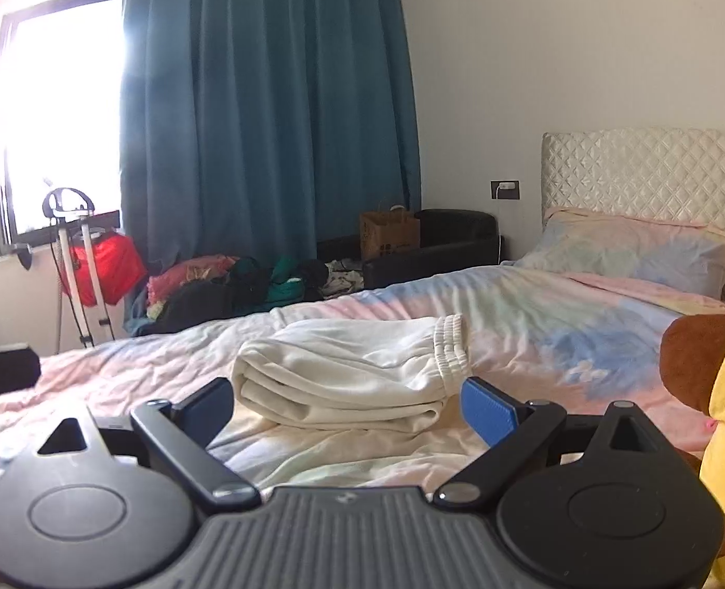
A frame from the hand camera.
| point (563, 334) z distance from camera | 0.67 m |
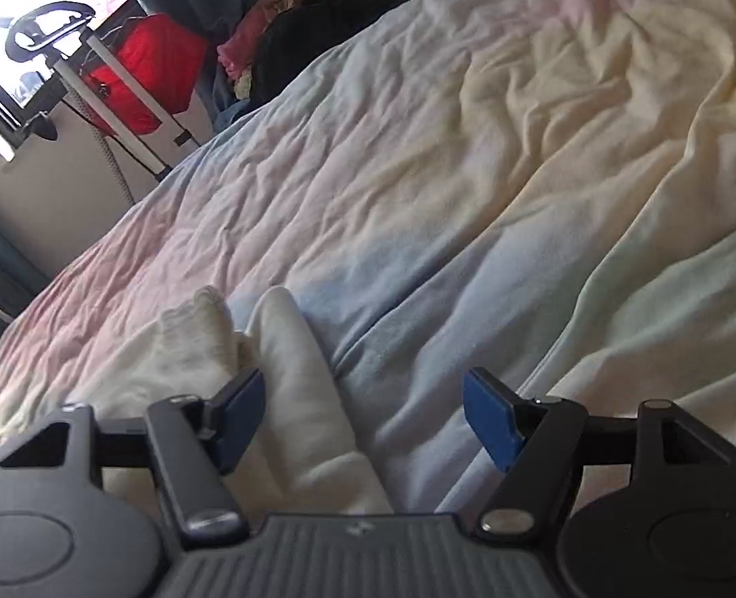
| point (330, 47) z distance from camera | 0.99 m |
